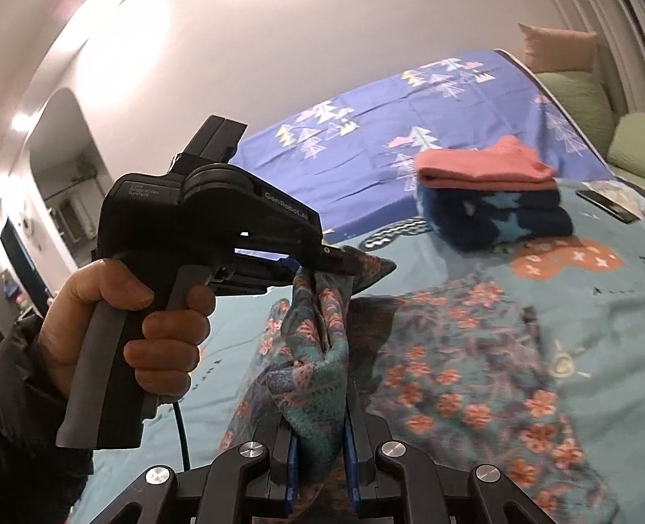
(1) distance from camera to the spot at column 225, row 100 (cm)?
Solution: Estimated at 133.3 cm.
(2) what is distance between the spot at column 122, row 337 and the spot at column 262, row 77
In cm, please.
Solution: I get 147.9 cm.
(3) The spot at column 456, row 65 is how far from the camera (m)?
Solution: It's about 1.004 m away.
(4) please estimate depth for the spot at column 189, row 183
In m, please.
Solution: Depth: 0.129 m.
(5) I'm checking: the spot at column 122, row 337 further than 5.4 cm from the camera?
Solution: yes
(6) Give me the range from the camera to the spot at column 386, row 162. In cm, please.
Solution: Depth: 92.4 cm.
